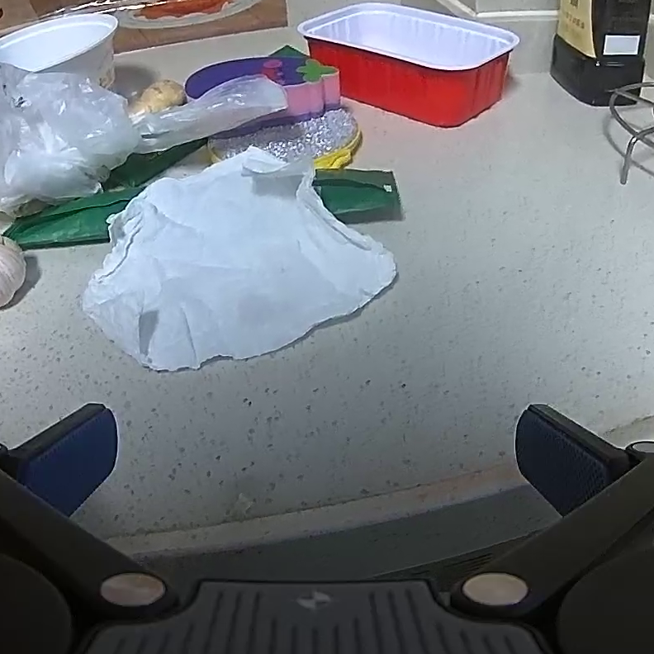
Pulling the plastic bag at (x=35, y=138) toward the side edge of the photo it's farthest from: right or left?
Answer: Right.
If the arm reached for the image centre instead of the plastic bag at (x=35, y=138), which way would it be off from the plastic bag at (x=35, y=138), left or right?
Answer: Right.
